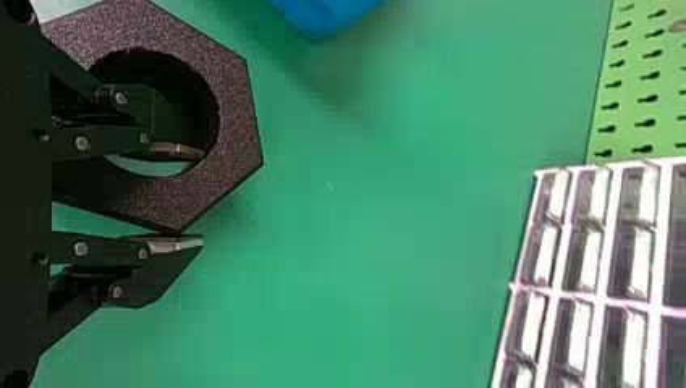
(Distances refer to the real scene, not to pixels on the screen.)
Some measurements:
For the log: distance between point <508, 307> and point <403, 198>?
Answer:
Around 224mm, point to point.
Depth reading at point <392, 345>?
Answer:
Roughly 299mm from the viewpoint.
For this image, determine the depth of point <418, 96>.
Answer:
324mm from the camera.
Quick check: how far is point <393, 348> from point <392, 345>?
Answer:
4mm
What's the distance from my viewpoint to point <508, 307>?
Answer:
417mm or so.
